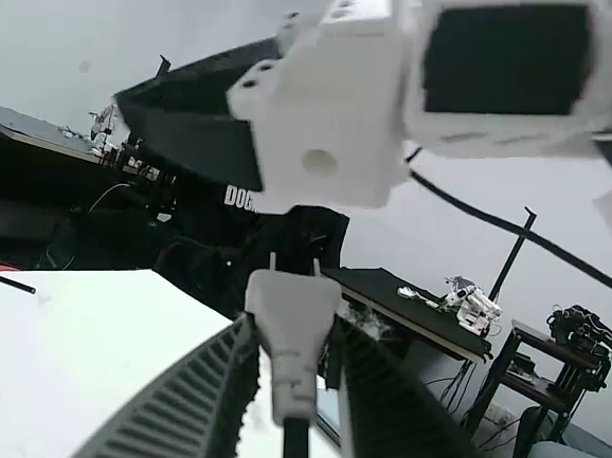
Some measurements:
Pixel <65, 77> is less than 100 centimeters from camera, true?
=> No.
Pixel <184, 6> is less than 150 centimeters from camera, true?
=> No.
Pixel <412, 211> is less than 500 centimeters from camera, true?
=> Yes.
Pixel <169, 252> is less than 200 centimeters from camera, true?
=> Yes.
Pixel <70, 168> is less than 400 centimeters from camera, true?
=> Yes.
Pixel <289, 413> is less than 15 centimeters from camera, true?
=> Yes.
